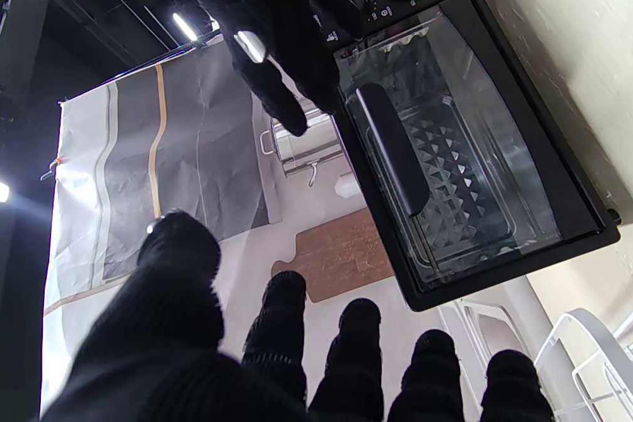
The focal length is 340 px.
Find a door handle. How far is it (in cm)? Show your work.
Pixel: (393, 147)
Endpoints: (369, 83), (421, 210)
Size in pixels = sqrt((421 - 369)**2 + (210 - 83)**2) = 137 px
Physical size ~ 12.8 cm
Distance = focal length * physical size / size in pixels = 340 * 12.8 / 137 = 31.8 cm
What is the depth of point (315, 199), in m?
0.728
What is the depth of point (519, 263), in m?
0.276
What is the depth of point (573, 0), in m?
0.265
